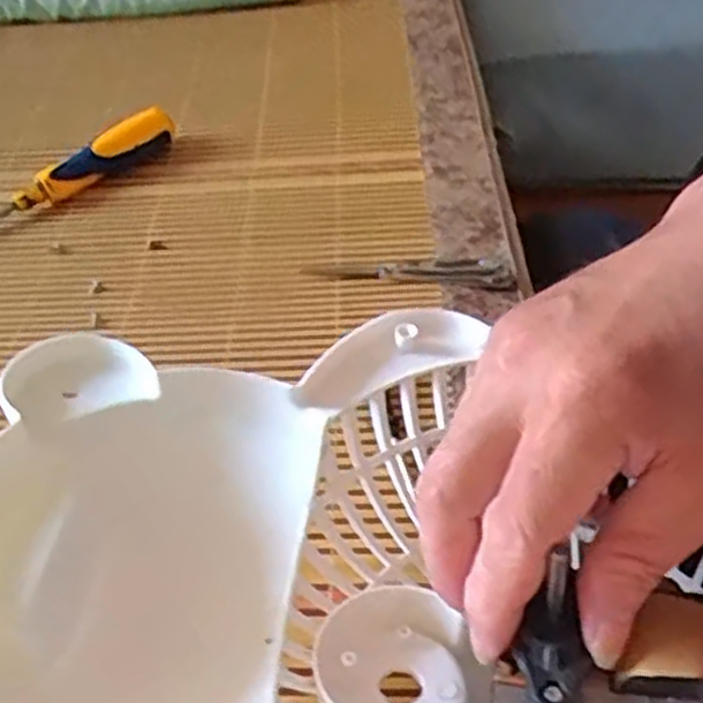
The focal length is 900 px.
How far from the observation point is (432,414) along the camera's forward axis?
34.4cm

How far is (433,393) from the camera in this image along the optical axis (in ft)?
1.120

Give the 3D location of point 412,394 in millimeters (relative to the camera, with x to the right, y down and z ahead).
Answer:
(23, 17, 338)

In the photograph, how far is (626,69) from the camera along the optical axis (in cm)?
99.2

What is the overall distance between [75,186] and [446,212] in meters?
0.239

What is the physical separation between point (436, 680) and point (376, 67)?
54.2 centimetres

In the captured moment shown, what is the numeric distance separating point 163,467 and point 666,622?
17.9 cm

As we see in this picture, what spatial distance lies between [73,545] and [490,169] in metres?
0.403

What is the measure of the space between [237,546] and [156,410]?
0.191 feet

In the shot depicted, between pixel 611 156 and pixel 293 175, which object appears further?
pixel 611 156

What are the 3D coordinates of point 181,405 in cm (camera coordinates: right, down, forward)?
(-6.1, 2.0, 32.3)

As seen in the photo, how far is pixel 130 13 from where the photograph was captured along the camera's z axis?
0.820 metres

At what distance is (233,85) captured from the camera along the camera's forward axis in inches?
33.14

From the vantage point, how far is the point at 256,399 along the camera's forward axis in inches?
12.80

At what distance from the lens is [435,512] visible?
0.910 ft

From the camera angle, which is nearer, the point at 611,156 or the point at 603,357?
the point at 603,357

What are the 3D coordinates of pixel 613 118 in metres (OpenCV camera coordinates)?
(0.281, -0.247, 0.980)

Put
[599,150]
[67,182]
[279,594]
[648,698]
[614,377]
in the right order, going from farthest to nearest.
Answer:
1. [599,150]
2. [67,182]
3. [279,594]
4. [648,698]
5. [614,377]

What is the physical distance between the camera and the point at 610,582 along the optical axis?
0.270m

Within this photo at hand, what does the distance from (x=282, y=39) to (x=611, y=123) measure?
38.8 cm

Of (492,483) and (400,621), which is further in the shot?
(400,621)

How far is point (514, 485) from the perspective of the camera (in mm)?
259

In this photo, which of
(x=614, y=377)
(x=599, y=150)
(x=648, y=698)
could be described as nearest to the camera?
(x=614, y=377)
